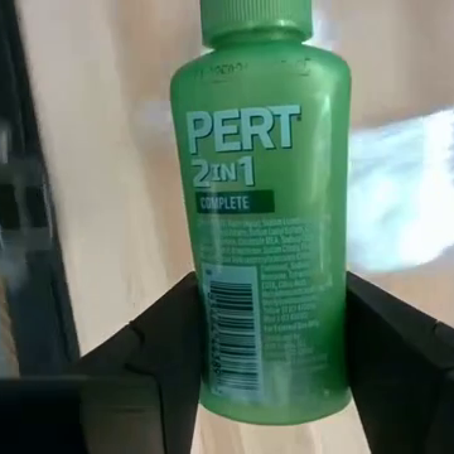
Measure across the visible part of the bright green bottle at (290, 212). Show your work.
Actual size ≈ 3.3 cm
Opposite edges: (187, 213), (346, 212)
Size in pixels = √((346 - 187)² + (213 - 212)²) = 159 px
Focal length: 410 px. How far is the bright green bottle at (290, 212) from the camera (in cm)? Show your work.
Distance = focal length · actual size / size in pixels = 410 · 3.3 / 159 = 8.5 cm
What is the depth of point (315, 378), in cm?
8.7
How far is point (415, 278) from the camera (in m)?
0.236
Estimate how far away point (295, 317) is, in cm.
8.4
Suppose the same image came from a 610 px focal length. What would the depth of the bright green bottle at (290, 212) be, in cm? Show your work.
Distance = focal length · actual size / size in pixels = 610 · 3.3 / 159 = 12.7 cm
